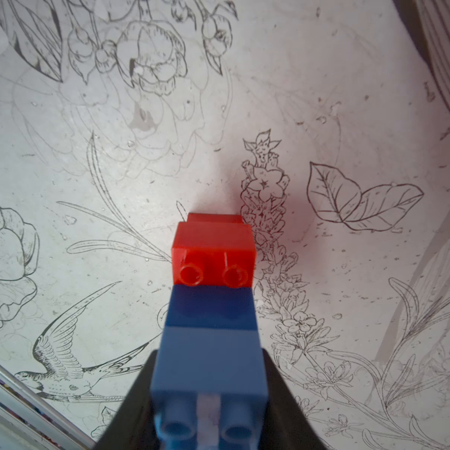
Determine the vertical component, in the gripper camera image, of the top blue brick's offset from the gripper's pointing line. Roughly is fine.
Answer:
up 22 millimeters
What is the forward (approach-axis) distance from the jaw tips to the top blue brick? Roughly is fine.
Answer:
~6 millimeters
